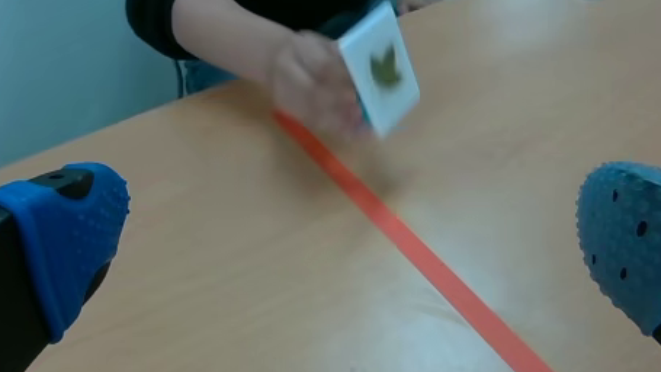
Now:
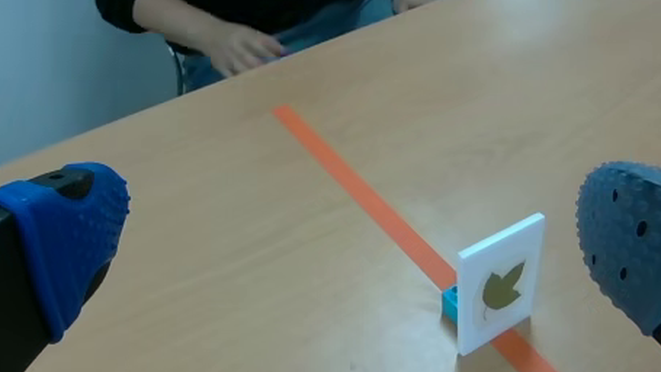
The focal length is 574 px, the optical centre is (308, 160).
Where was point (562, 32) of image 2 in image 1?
[562, 36]
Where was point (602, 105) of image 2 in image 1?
[601, 108]
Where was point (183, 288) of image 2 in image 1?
[184, 291]
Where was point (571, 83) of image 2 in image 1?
[570, 86]
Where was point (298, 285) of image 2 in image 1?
[298, 288]
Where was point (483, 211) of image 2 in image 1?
[482, 214]
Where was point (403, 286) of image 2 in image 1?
[403, 289]
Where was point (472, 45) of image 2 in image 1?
[472, 49]
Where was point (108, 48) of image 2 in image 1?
[108, 51]
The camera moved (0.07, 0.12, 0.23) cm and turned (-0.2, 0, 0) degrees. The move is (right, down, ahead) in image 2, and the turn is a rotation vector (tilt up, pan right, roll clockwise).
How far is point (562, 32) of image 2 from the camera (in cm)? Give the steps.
In image 1: (562, 36)
Lens distortion: small
With the camera's turn undone = (562, 36) rotated by (0.2, 0, 0) degrees = (562, 34)
Disparity in y = 34 - 32 = 2 px, too small to triangulate
Estimated depth: about 67.7 cm
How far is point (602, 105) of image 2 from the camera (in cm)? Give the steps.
In image 1: (601, 108)
Lens distortion: small
With the camera's turn undone = (601, 108) rotated by (0.2, 0, 0) degrees = (601, 106)
Disparity in x = 601 - 602 = -1 px, too small to triangulate
Estimated depth: about 56.1 cm
